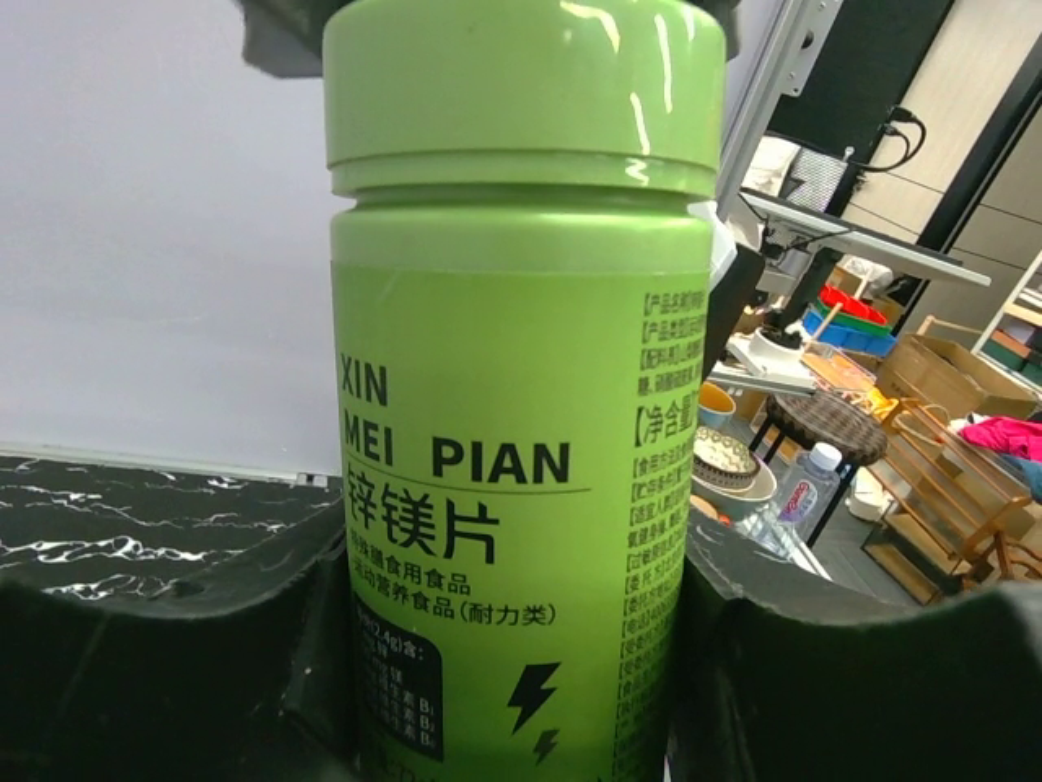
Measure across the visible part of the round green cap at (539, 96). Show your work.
Actual size ≈ 4.5 cm
Edge pixels: (325, 94), (722, 99)
Size in the image = √((722 − 325)² + (99 − 94)²) = 397 px
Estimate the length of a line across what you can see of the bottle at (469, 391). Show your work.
Actual size ≈ 4.4 cm
Edge pixels: (339, 391), (696, 391)
Size in the image = 696 − 339 = 357 px
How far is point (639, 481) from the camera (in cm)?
7.4
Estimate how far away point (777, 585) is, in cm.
7.9
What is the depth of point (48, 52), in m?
0.528
